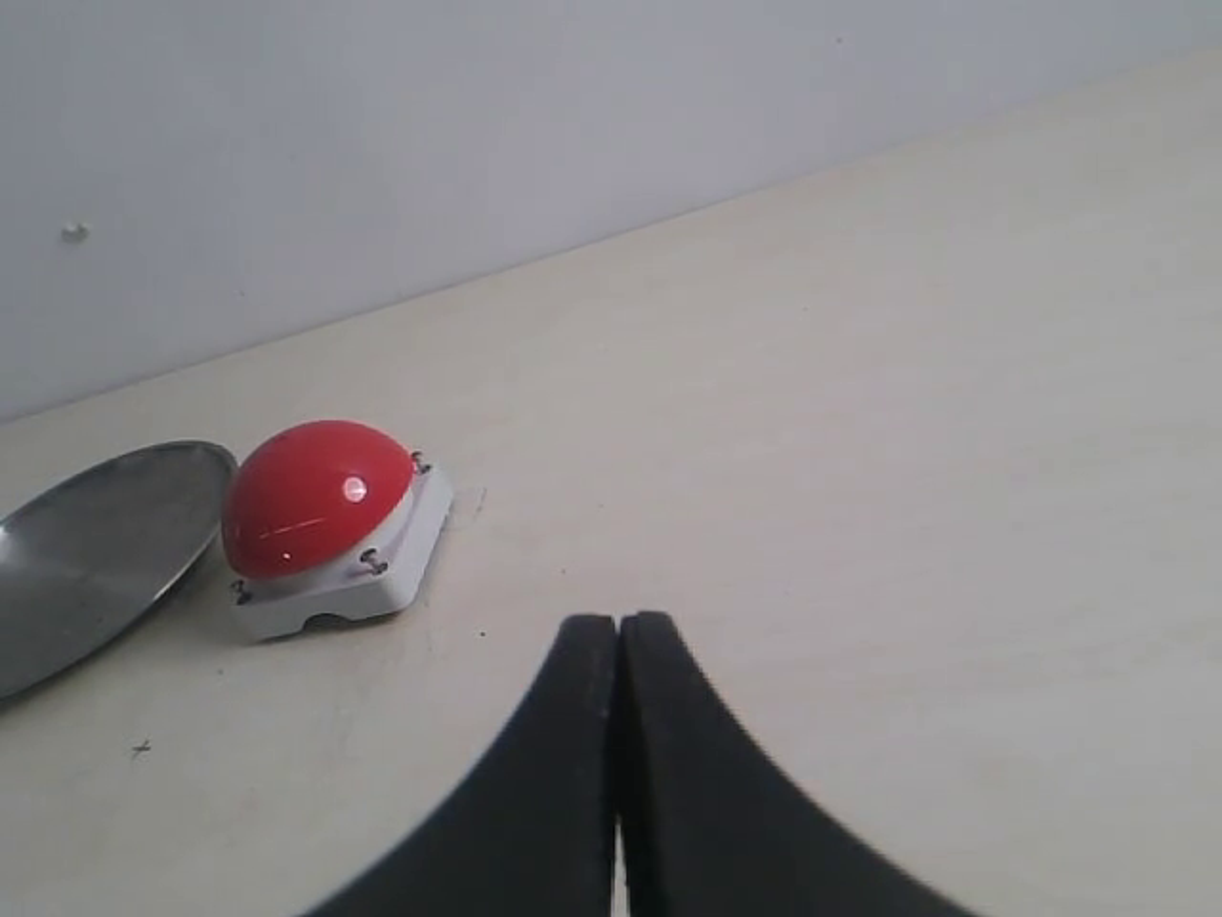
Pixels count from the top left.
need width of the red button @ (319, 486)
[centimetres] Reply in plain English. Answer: The estimated width of the red button @ (319, 486) is 9 cm.
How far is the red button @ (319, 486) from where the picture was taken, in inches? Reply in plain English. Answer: Along the camera's viewing axis, the red button @ (319, 486) is 17 in out.
